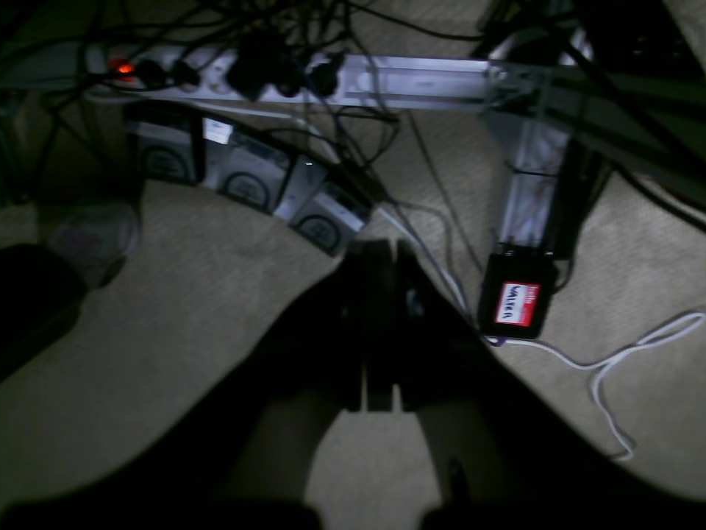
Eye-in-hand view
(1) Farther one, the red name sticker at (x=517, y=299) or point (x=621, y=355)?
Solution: Point (x=621, y=355)
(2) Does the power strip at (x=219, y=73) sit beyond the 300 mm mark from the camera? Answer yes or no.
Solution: Yes
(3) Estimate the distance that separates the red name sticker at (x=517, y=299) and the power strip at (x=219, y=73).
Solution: 496 mm
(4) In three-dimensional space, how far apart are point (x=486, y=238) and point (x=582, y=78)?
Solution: 299 mm
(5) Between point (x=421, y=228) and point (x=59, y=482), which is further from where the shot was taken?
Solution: Point (x=59, y=482)
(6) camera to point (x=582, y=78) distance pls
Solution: 352 mm
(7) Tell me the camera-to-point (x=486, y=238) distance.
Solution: 623 mm
